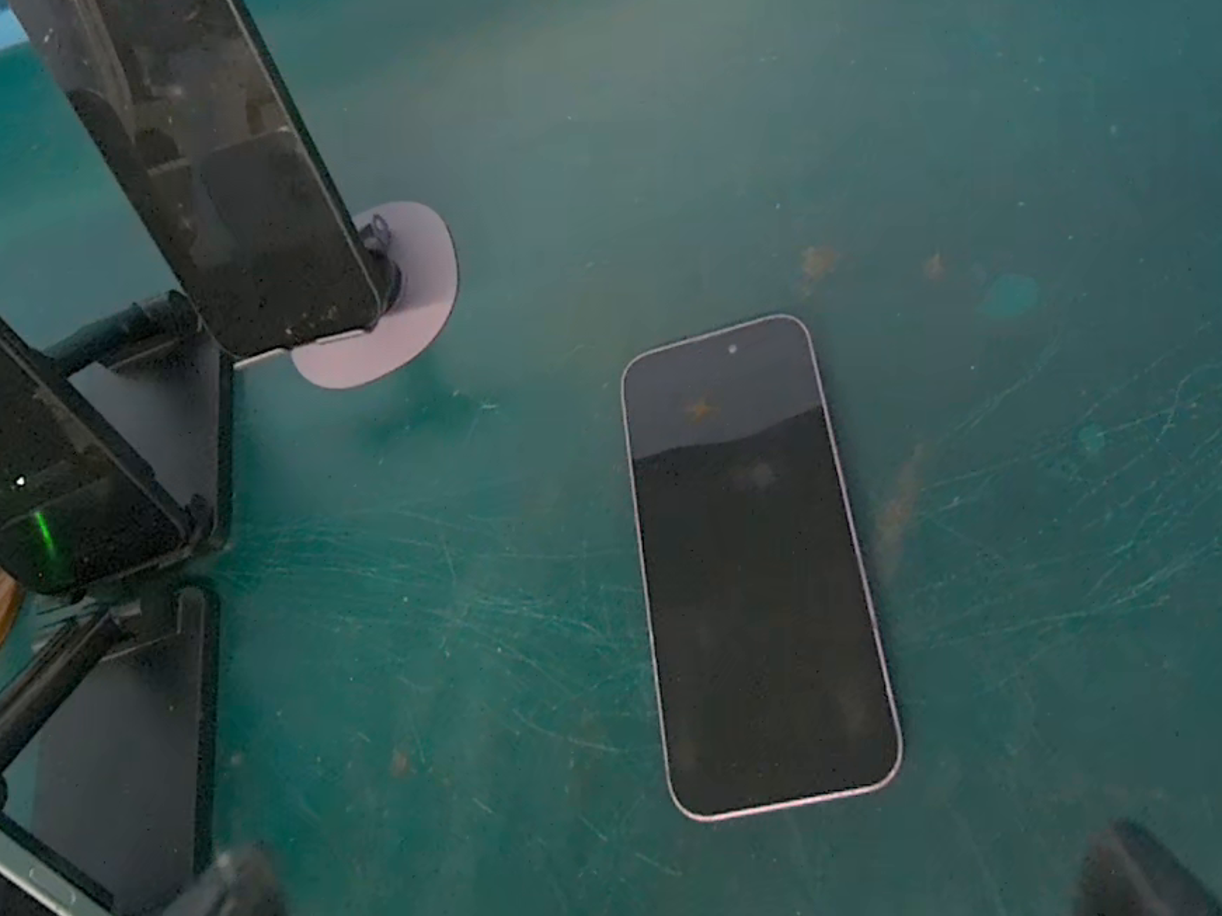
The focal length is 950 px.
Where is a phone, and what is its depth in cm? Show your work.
Pixel: (763, 633)
Edges: (703, 336), (793, 804)
Apparent span = √((793 − 703)² + (804 − 336)²) = 477 px
Real span ≈ 14.9 cm
Distance from the camera = focal length × real span / apparent span = 950 × 14.9 / 477 = 29.7 cm
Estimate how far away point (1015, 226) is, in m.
0.335
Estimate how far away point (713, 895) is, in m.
0.273
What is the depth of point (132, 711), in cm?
35.1
